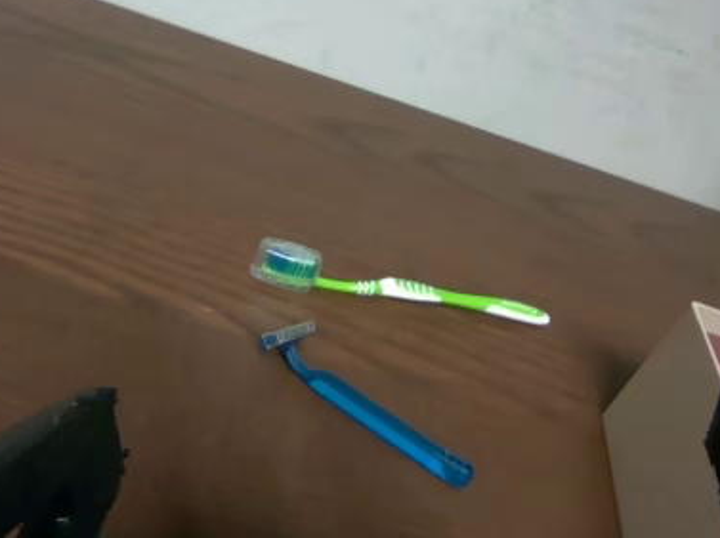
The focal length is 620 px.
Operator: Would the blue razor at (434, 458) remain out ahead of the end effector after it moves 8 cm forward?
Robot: Yep.
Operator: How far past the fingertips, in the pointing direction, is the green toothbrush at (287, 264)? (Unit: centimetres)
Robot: Around 21.9 cm.
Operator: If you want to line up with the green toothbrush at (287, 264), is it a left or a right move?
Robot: Left.
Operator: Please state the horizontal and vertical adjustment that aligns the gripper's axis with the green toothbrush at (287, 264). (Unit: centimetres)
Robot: Left 6.4 cm, down 11.1 cm.
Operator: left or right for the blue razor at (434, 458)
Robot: Right.
